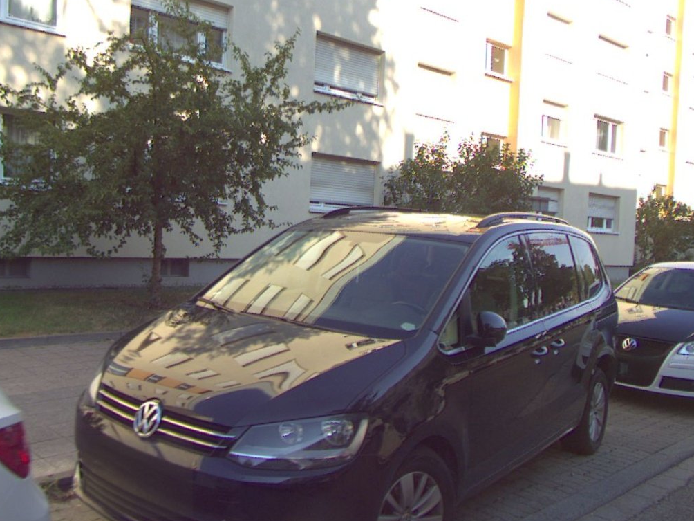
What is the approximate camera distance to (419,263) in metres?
5.82

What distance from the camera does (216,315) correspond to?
3581 mm

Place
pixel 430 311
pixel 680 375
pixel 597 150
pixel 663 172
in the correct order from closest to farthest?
pixel 430 311
pixel 680 375
pixel 597 150
pixel 663 172

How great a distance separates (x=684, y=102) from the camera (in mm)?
38446

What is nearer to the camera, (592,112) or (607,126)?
(592,112)

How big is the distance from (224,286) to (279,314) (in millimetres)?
731

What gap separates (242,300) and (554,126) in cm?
2242

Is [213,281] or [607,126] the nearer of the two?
[213,281]

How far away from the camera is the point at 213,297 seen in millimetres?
4067

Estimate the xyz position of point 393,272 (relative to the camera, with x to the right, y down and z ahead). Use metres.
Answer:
(0.37, 0.10, 5.97)

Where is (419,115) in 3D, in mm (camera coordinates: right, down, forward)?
(1889, -3772, 19186)

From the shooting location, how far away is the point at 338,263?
202 inches

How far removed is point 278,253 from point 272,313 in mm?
925

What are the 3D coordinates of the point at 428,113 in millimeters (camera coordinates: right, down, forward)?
(2134, -3864, 19403)

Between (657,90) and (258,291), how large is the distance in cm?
3596

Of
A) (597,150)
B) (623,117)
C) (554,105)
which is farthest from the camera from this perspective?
(623,117)

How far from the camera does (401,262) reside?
598cm

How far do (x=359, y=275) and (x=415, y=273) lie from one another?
81 cm

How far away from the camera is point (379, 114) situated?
59.0ft

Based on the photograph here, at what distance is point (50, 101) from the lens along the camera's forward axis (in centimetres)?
988

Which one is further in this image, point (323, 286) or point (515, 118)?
point (515, 118)

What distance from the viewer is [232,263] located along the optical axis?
172 inches

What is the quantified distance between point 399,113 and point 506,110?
5524 mm
